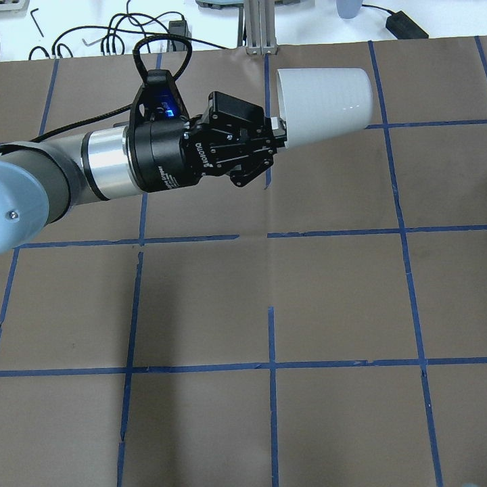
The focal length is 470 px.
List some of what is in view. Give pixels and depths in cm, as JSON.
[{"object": "blue cup on desk", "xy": [347, 9], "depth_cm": 117.9}, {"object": "aluminium frame post", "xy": [260, 26], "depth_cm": 99.7}, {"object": "black power adapter", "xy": [401, 25], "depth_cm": 115.5}]
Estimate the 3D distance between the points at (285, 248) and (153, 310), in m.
0.263
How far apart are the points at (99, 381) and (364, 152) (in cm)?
65.0
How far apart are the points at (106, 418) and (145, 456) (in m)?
0.090
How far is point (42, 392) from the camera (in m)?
0.788
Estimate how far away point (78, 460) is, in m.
0.741
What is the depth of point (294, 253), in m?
0.866
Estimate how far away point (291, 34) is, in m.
1.203
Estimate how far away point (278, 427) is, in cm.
74.2
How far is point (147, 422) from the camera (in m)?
0.761
